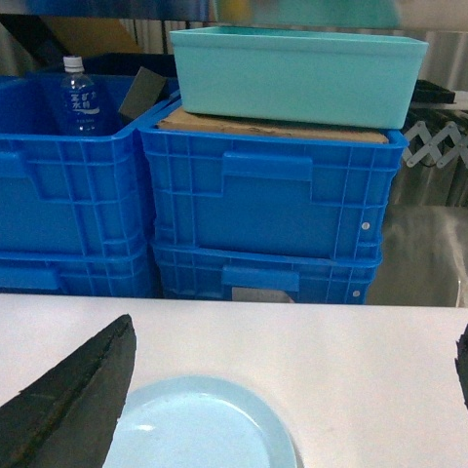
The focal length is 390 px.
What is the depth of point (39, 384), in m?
0.07
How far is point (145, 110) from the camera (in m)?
0.60
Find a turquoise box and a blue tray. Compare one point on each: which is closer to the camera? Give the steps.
Turquoise box: pixel (298, 73), depth ~ 48.5 cm
Blue tray: pixel (196, 428), depth ~ 34.9 cm
Depths: 34.9 < 48.5
Closer to the camera: blue tray
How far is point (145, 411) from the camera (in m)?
0.36
